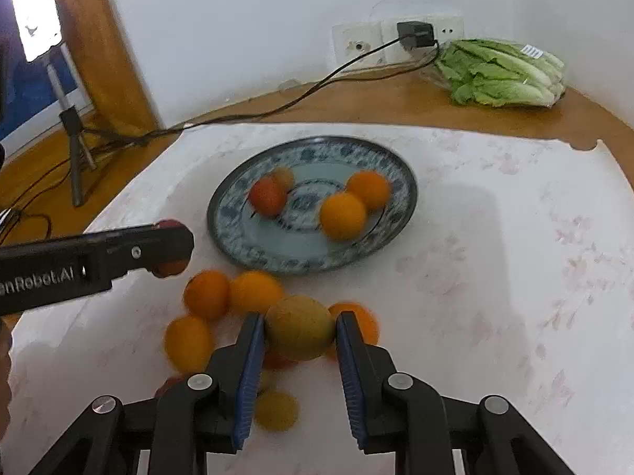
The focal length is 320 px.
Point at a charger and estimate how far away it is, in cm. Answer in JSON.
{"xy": [416, 35], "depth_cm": 41.2}
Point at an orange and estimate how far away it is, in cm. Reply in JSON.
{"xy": [207, 292], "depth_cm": 19.8}
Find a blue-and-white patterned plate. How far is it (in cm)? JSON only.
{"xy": [288, 244], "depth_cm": 24.5}
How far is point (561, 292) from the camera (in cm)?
16.5
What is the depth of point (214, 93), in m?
0.501
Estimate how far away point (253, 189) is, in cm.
26.1
